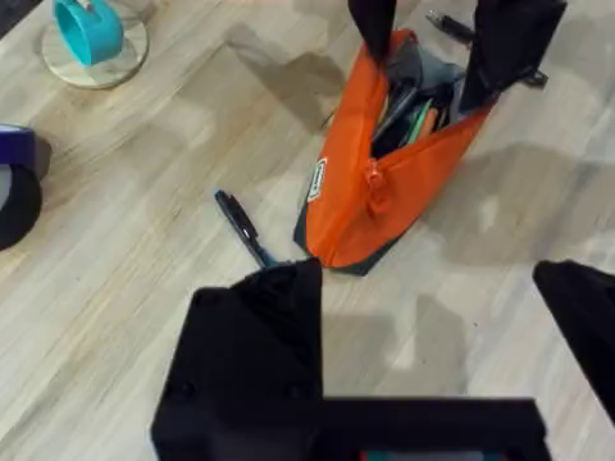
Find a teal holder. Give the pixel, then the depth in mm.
(90, 32), 394 mm
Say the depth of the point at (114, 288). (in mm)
416
